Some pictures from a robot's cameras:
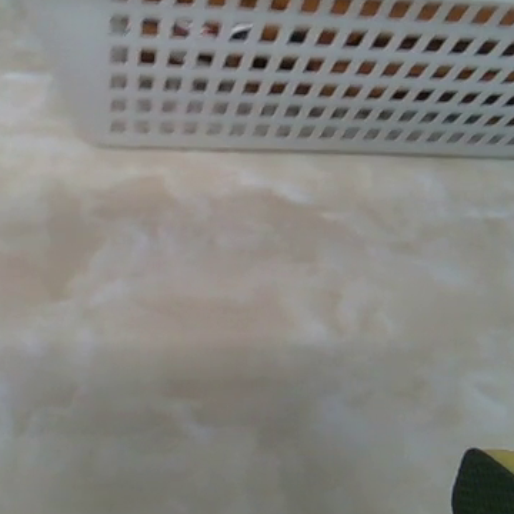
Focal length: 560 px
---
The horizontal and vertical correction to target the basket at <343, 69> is 6.4 centimetres right and 4.6 centimetres up.
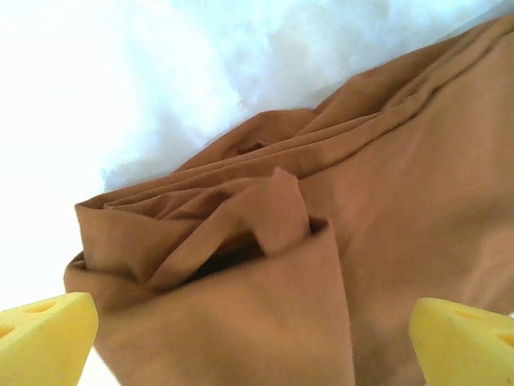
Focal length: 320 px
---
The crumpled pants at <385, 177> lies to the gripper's right.
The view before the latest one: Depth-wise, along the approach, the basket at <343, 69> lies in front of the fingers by 16.9 centimetres.
